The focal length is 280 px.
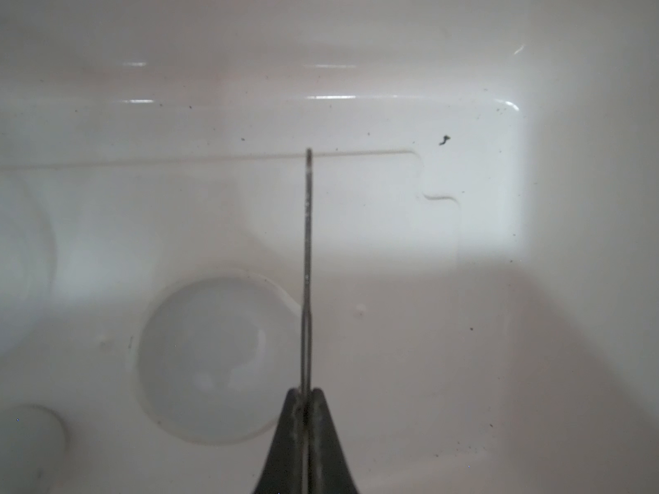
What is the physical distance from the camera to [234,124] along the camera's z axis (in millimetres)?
105

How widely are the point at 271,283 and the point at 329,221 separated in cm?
3.6

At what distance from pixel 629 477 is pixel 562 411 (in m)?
0.03

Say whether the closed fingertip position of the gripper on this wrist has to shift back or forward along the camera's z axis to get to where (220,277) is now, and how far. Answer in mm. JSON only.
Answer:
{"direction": "forward", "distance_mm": 21}

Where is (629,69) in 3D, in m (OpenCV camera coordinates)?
(0.098, -0.055, 0.102)

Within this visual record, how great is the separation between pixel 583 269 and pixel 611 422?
56 millimetres

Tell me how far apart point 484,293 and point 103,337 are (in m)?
0.18

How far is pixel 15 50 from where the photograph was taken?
0.08 m

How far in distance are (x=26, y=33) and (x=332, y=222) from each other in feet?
0.41

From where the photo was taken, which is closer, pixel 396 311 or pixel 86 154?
pixel 86 154

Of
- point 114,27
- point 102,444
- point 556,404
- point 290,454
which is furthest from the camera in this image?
point 556,404

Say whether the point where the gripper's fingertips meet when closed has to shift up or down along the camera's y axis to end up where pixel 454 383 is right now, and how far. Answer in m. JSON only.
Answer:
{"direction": "down", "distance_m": 0.018}

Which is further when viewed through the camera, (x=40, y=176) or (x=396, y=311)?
(x=396, y=311)

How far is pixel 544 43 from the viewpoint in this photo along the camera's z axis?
0.395ft

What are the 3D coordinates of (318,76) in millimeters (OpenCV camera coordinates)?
(-5, -62, 108)

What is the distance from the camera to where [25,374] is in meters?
0.10

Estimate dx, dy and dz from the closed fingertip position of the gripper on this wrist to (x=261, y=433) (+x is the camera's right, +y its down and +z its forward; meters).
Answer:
(-0.023, 0.034, 0.038)

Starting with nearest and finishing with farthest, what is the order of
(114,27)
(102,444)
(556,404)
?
(114,27) → (102,444) → (556,404)

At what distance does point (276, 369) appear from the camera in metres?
0.13

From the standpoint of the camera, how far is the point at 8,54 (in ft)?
0.27

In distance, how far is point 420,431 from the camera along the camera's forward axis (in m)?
0.16

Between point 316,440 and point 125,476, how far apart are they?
0.12 m

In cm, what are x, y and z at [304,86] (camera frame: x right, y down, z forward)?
(-1.0, -5.8, 10.7)

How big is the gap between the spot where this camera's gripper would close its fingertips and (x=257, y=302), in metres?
0.04

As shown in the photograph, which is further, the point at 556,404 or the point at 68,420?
the point at 556,404

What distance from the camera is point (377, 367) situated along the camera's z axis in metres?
0.14

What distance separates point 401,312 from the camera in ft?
0.46
